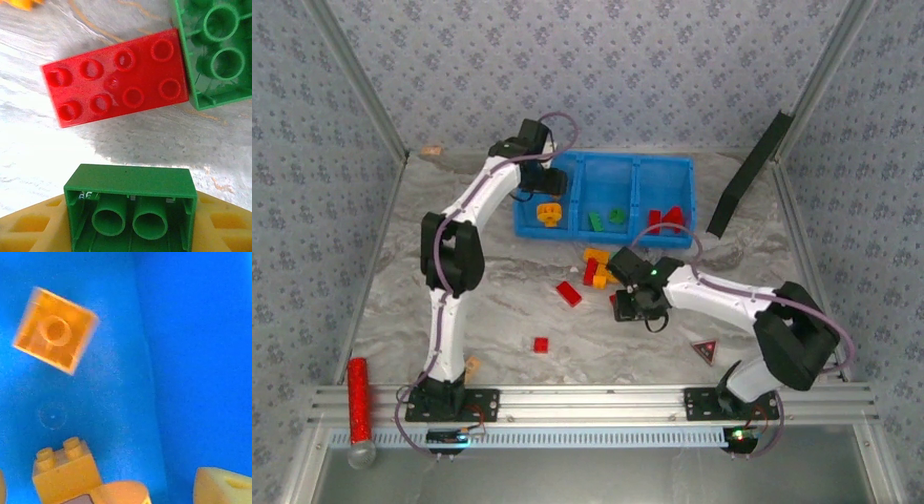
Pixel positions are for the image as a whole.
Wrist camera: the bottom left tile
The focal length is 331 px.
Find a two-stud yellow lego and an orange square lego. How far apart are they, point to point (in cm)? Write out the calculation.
Two-stud yellow lego: pixel (65, 468), depth: about 16.3 cm
Orange square lego: pixel (54, 329), depth: about 16.8 cm
Offset in the image plane: about 6.9 cm
Depth offset = 16.8 - 16.3 = 0.5 cm
Total distance = sqrt(offset in the image plane^2 + depth offset^2) = sqrt(6.9^2 + 0.5^2) = 6.9 cm
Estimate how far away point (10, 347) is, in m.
0.193
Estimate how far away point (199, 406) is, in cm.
14.6
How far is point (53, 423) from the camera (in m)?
0.195
